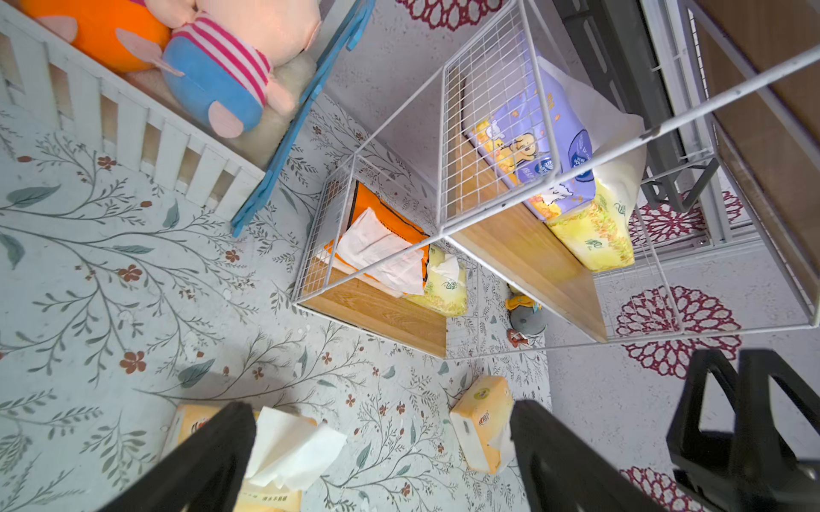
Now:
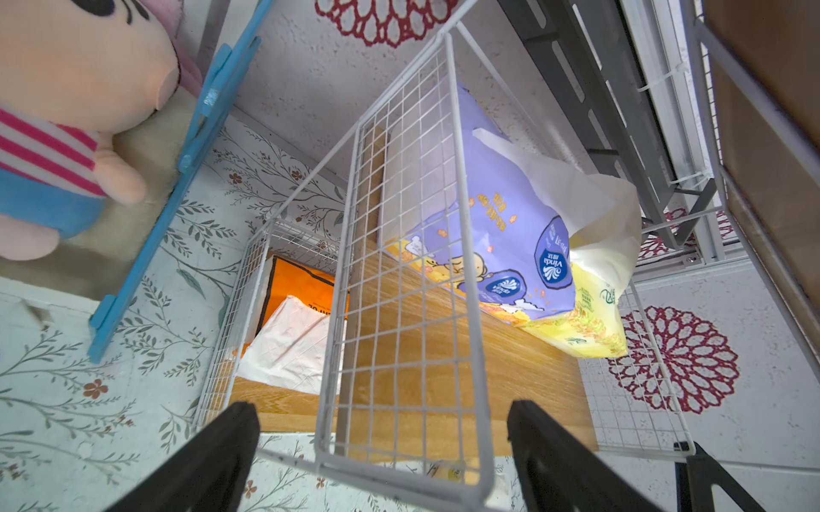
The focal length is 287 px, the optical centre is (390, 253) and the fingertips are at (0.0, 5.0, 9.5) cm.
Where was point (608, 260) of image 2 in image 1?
[621, 178]
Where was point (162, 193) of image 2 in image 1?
[287, 119]
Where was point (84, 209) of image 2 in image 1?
[256, 113]
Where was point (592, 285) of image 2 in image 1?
[607, 196]
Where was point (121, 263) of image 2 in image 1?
[259, 164]
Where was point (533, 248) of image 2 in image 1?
[568, 146]
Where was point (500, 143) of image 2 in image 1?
[551, 67]
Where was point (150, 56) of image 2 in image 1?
[310, 9]
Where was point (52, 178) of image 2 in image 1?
[248, 84]
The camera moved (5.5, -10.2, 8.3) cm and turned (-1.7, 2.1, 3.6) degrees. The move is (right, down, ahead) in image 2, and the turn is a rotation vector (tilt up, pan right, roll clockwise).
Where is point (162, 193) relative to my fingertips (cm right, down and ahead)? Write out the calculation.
In image 1: (287, 119)
Lens distortion: small
Corrected for the turn = (287, 119) rotated by (1.7, -2.1, -3.6) degrees = (265, 114)
Shift in x = 265 - 162 = 103 px
Pixels from centre = 265 - 390 = -125 px
Depth = (focal length · move right - pixels from centre · move ahead) / shift = (287 · 5.5 - (-125) · 8.3) / 103 = (1578.5 - (-1037.5)) / 103 = 2616 / 103 = 25.4 cm
Right of the camera ≈ -20.1 cm
Down from the camera ≈ -5.0 cm
From the fingertips = (right, down, depth) - fingertips = (-20.1, -5.0, 25.4) - (0.0, 5.0, 9.5) = (-20.1, -10.0, 15.9) cm
Between the fingers? no
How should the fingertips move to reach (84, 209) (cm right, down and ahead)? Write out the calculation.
In image 1: (256, 113)
Lens distortion: small
Corrected for the turn = (256, 113) rotated by (1.7, -2.1, -3.6) degrees = (232, 109)
Shift in x = 232 - 84 = 148 px
Pixels from centre = 232 - 390 = -158 px
Depth = (focal length · move right - pixels from centre · move ahead) / shift = (287 · 5.5 - (-158) · 8.3) / 148 = (1578.5 - (-1311.4)) / 148 = 2889.9 / 148 = 19.5 cm
Right of the camera ≈ -20.8 cm
Down from the camera ≈ -2.8 cm
From the fingertips = (right, down, depth) - fingertips = (-20.8, -2.8, 19.5) - (0.0, 5.0, 9.5) = (-20.8, -7.8, 10.0) cm
Between the fingers? no
